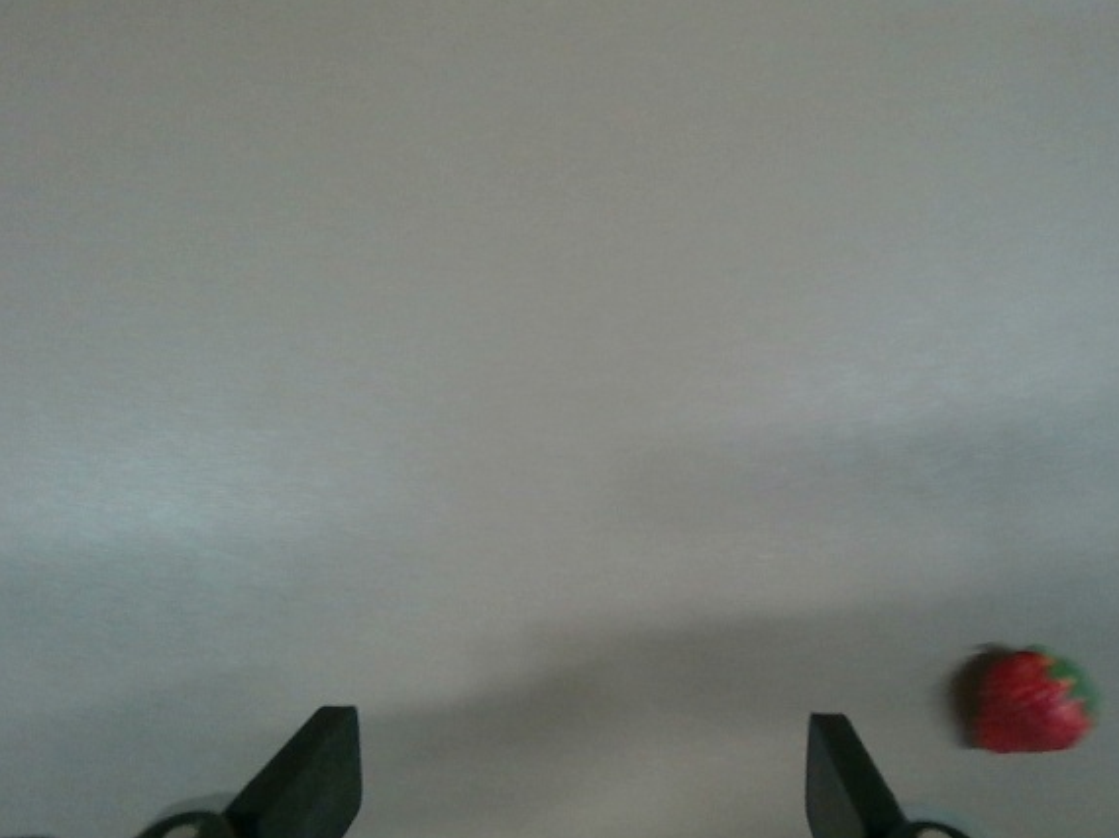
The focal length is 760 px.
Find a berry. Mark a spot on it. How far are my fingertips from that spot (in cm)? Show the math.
Where the fingertips would meet: pixel (584, 755), depth ≈ 16.4 cm
Berry: pixel (1023, 697), depth ≈ 23.8 cm
Ahead = object depth - fingertip depth = 23.8 - 16.4 = 7.4 cm
Right of the fingertips ≈ 13.4 cm
Down from the fingertips ≈ 1.0 cm
Total distance = √(ahead² + right² + down²) = √(7.4² + 13.4² + 1.0²) = 15.3 cm
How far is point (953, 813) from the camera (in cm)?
25.5
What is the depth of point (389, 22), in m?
0.248
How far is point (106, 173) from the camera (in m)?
0.241
